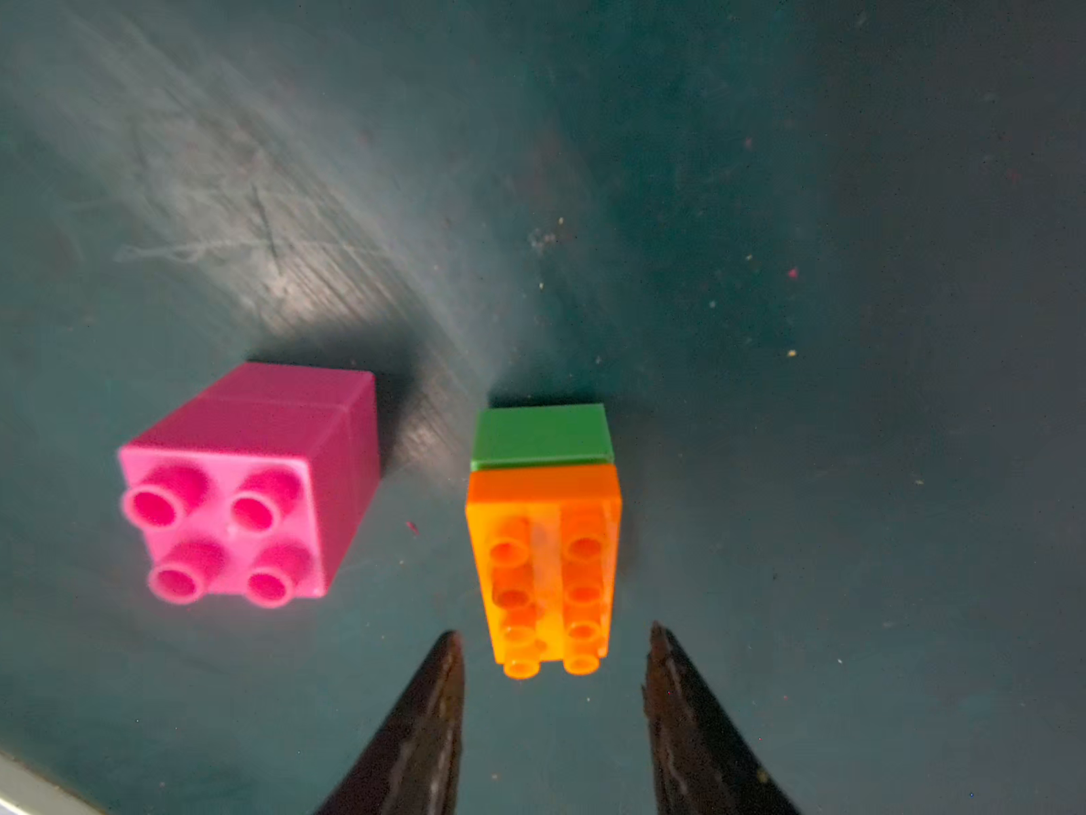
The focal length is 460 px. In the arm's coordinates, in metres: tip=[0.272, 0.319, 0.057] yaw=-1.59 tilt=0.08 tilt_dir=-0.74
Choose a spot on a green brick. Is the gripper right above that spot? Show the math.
Green brick: at (542, 437)
Where the gripper would land: (536, 607)
Gap right in the picture ≈ 0.002 m
Gap up in the picture ≈ 0.033 m
Picture right, in the arm's axes = (cos(yaw), sin(yaw)) = (cos(-1.59), sin(-1.59)) = (-0.019, -1.000)
Picture up, in the arm's axes = (-sin(yaw), cos(yaw)) = (1.000, -0.019)
Move = gap right · picture right + gap up · picture up = 0.002 · (-0.019, -1.000) + 0.033 · (1.000, -0.019) = (0.033, -0.003) m
New position = tip + move = (0.272, 0.319) + (0.033, -0.003) = (0.305, 0.316) m
Length of the move = √(0.033² + (-0.003)²) = 0.033 m
Lined up (within 0.02 m)? 0.033 ≥ 0.02, so no
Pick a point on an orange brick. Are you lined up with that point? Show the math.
Orange brick: at (545, 565)
Where the gripper would land: (536, 607)
Gap right in the picture ≈ 0.002 m
Gap up in the picture ≈ 0.012 m
Picture right, in the arm's axes = (cos(yaw), sin(yaw)) = (cos(-1.59), sin(-1.59)) = (-0.019, -1.000)
Picture up, in the arm's axes = (-sin(yaw), cos(yaw)) = (1.000, -0.019)
Move = gap right · picture right + gap up · picture up = 0.002 · (-0.019, -1.000) + 0.012 · (1.000, -0.019) = (0.012, -0.002) m
New position = tip + move = (0.272, 0.319) + (0.012, -0.002) = (0.284, 0.317) m
Length of the move = √(0.012² + (-0.002)²) = 0.012 m
Lined up (within 0.02 m)? 0.012 < 0.02, so yes
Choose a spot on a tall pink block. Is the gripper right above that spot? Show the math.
Tall pink block: at (249, 481)
Where the gripper would land: (536, 607)
Gap right in the picture ≈ -0.053 m
Gap up in the picture ≈ 0.039 m
Picture right, in the arm's axes = (cos(yaw), sin(yaw)) = (cos(-1.59), sin(-1.59)) = (-0.019, -1.000)
Picture up, in the arm's axes = (-sin(yaw), cos(yaw)) = (1.000, -0.019)
Move = gap right · picture right + gap up · picture up = -0.053 · (-0.019, -1.000) + 0.039 · (1.000, -0.019) = (0.040, 0.052) m
New position = tip + move = (0.272, 0.319) + (0.040, 0.052) = (0.312, 0.371) m
Length of the move = √(0.040² + 0.052²) = 0.066 m
Lined up (within 0.02 m)? 0.066 ≥ 0.02, so no
